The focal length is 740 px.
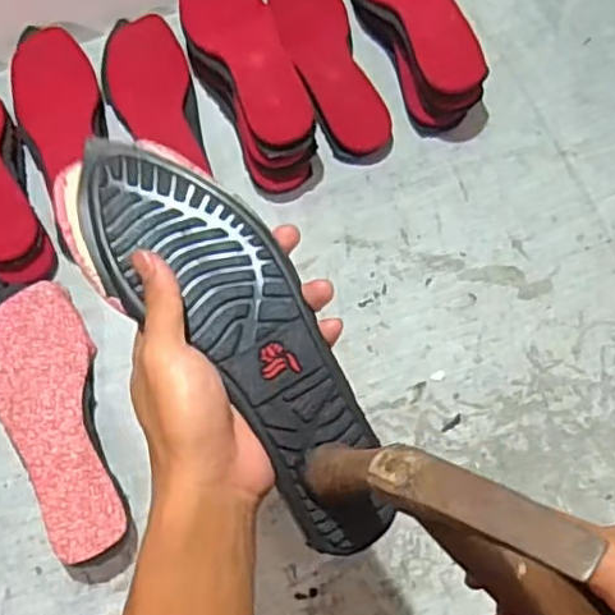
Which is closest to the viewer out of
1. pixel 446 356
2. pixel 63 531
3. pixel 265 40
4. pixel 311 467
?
pixel 311 467

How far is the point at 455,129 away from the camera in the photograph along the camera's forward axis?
0.709 metres

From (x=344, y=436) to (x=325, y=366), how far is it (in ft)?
0.121

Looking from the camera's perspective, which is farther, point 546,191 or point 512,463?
point 546,191

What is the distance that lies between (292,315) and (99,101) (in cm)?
45.4

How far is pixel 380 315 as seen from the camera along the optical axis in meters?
0.644

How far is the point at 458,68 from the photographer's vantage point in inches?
25.73

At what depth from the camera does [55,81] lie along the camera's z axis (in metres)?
0.723

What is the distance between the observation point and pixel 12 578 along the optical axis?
1.900 ft

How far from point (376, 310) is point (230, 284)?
29.1 centimetres

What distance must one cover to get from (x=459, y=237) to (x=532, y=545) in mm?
477

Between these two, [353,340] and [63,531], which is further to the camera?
[353,340]

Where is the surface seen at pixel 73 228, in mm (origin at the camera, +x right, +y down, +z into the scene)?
(-120, -41, 383)

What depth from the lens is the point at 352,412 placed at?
0.377 meters

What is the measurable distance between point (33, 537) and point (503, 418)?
389 millimetres

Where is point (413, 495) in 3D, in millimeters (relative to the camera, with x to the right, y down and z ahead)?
(37, 65, 251)

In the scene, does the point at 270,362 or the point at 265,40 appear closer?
the point at 270,362

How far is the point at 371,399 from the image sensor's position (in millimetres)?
608

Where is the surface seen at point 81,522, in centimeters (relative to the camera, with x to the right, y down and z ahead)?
(-17.2, 16.4, 56.4)

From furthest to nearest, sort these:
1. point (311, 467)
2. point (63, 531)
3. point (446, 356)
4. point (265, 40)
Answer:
point (265, 40), point (446, 356), point (63, 531), point (311, 467)

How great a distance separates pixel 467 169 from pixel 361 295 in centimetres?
16.2

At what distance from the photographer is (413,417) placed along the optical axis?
23.69 inches

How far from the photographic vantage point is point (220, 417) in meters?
0.331
